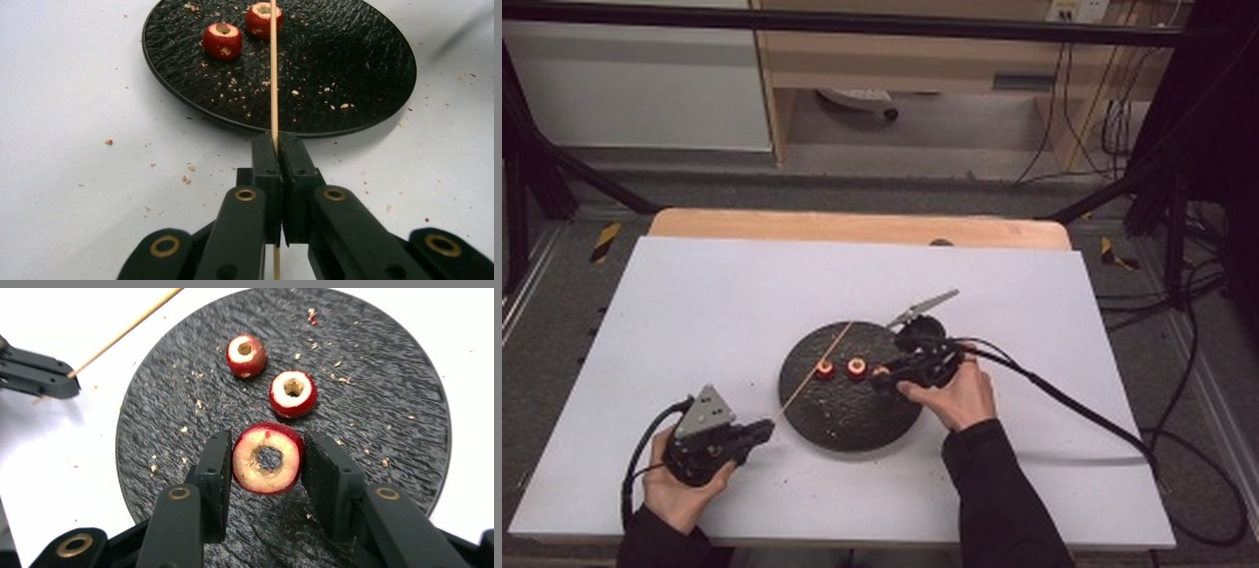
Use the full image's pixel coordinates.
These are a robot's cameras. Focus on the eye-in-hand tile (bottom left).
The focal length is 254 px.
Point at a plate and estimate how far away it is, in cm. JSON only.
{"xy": [379, 393], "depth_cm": 15.7}
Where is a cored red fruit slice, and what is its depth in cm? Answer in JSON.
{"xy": [268, 458], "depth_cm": 16.5}
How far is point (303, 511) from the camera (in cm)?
14.8
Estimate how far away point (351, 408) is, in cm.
16.1
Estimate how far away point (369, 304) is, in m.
0.170
